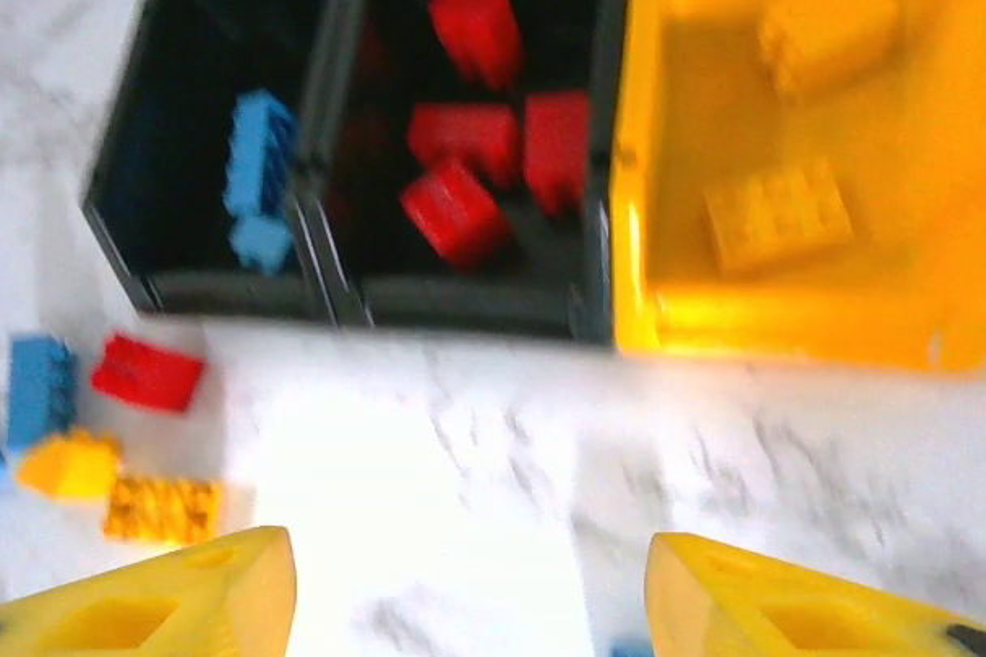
**Question:** Suppose the picture is reflected across a vertical line. Would the blue brick @ (42, 367) then sit to the right or left of the red lego @ (446, 201)?
**Answer:** Right.

**Question:** Starting your eye at the blue brick @ (42, 367) in the image and moving it to the small red studded plastic brick @ (479, 133), does your gaze move left or right?
**Answer:** Right.

**Question:** If arms enter from the left and right edges of the photo and the nearer arm always does the grasp, should the right arm take the yellow bin @ (800, 172)?
**Answer:** Yes.

**Question:** If the camera pans right, will the yellow bin @ (800, 172) drift toward the middle of the frame?
**Answer:** Yes.

